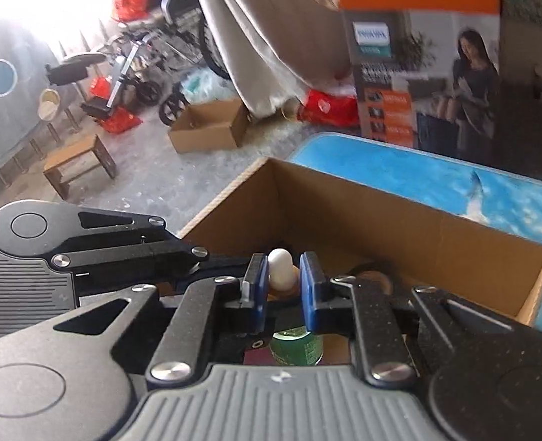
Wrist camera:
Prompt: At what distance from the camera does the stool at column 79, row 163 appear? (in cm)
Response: 161.5 centimeters

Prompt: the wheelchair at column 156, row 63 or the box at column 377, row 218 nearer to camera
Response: the box

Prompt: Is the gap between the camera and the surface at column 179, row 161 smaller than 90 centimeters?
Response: no

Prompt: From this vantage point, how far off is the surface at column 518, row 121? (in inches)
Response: 44.9 inches

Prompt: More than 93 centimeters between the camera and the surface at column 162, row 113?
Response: yes

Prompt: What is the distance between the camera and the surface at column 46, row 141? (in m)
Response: 2.025 meters

